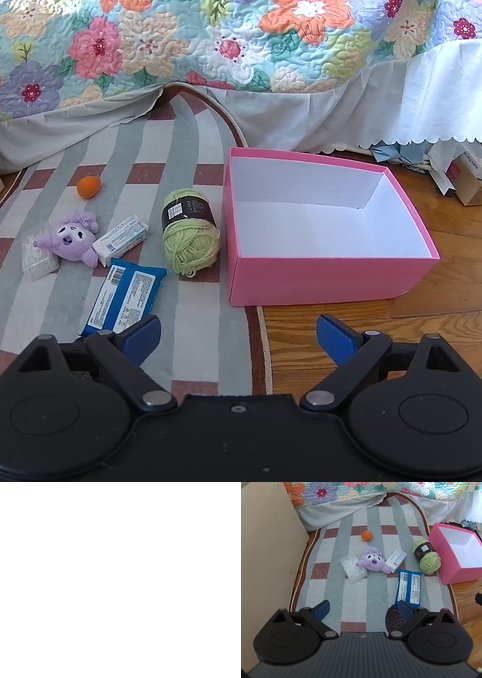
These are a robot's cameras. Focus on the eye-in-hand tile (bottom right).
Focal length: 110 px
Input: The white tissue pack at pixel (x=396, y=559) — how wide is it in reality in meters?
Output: 0.044
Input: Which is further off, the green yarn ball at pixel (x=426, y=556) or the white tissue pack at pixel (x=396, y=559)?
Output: white tissue pack
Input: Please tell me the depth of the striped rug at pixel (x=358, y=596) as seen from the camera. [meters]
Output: 0.329
